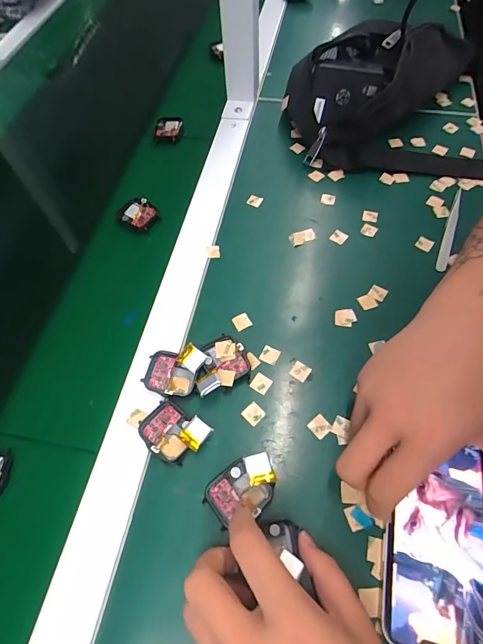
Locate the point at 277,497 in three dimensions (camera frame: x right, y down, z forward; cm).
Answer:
(2.8, 13.3, 28.4)

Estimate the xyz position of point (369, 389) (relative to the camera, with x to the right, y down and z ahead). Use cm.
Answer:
(8.7, 4.6, 25.6)

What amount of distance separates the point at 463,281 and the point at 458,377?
0.075 metres

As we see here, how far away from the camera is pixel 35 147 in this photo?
73.9 cm

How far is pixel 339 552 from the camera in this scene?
26.4 centimetres

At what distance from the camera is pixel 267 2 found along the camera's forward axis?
2.439 feet

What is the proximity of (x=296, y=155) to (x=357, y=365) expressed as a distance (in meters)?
0.296

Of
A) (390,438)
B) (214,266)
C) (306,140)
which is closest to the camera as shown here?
(390,438)

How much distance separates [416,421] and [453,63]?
534 millimetres

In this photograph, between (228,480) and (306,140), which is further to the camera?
(306,140)

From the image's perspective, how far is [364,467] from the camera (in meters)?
0.246

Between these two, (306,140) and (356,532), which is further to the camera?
(306,140)

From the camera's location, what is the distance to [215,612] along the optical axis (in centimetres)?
20.1

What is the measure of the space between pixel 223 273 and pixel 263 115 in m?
0.295

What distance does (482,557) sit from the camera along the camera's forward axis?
0.826ft

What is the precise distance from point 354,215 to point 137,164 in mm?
329

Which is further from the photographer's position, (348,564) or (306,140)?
(306,140)

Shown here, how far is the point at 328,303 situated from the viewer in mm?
364

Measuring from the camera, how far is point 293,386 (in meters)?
0.324

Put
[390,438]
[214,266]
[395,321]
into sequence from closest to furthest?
[390,438], [395,321], [214,266]

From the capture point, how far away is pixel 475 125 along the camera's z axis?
0.501 m

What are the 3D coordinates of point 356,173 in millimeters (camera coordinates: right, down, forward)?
(140, -181, 455)

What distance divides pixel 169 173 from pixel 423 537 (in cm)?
53.3
